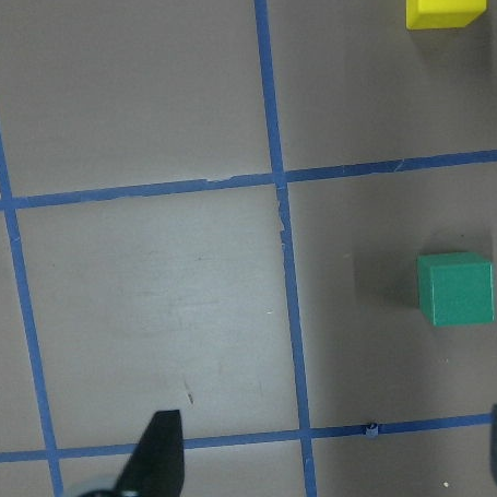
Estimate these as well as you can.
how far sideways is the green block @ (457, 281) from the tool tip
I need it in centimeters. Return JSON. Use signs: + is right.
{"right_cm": 11.4}

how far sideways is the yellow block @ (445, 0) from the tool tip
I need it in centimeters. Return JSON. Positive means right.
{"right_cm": 9.5}

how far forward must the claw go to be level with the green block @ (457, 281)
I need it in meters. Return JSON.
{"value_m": 0.238}

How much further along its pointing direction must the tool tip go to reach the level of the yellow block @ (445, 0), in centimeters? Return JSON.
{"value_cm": 23.1}

